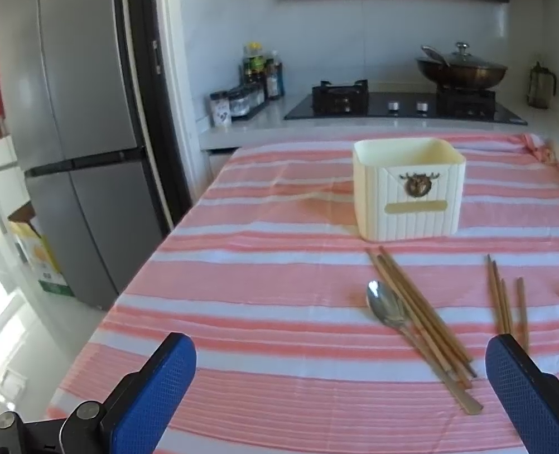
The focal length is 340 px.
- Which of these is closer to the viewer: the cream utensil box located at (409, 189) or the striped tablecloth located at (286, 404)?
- The striped tablecloth, by the look of it.
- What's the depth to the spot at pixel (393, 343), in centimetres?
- Roughly 34.3 centimetres.
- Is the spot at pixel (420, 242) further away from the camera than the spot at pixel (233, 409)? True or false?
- True.
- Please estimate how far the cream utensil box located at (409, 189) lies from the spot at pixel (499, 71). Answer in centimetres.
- Looks like 77.6 centimetres.
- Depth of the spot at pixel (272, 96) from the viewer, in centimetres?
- The depth is 132.9 centimetres.
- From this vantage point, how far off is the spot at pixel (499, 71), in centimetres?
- Around 84.6 centimetres.
